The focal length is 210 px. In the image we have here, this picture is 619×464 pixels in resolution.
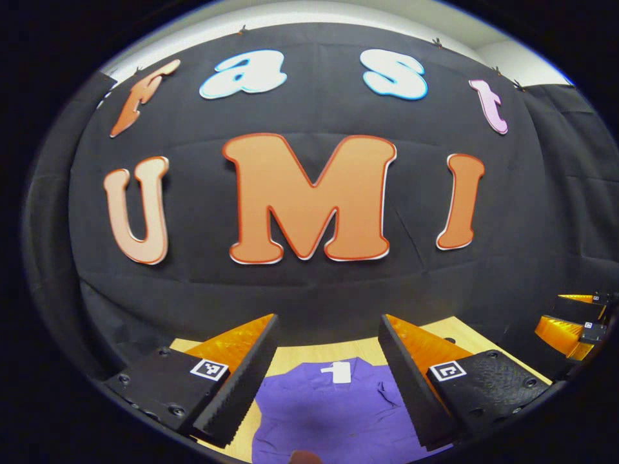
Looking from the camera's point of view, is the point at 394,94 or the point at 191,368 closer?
the point at 191,368

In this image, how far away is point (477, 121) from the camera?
41.0 centimetres

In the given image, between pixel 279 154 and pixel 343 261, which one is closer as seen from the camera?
pixel 279 154

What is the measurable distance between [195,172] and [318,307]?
516 mm

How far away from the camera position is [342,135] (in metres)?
0.409

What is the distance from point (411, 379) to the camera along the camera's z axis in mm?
63

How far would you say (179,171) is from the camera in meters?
0.407

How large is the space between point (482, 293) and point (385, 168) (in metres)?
0.800

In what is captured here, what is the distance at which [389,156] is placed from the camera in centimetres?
42.5

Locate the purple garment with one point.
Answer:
(328, 415)

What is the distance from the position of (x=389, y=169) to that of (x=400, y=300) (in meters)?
0.444

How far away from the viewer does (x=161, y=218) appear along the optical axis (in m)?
0.431

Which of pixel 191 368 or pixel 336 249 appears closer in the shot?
pixel 191 368

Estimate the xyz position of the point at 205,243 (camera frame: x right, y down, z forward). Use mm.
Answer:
(-257, 30, 462)

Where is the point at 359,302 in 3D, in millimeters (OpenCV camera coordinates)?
(144, 235, 558)

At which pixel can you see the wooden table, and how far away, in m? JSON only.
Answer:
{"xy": [309, 353], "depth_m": 0.609}

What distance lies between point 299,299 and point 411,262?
33.5 centimetres

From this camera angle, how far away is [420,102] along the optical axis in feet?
1.284

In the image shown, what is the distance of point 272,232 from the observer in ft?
1.504
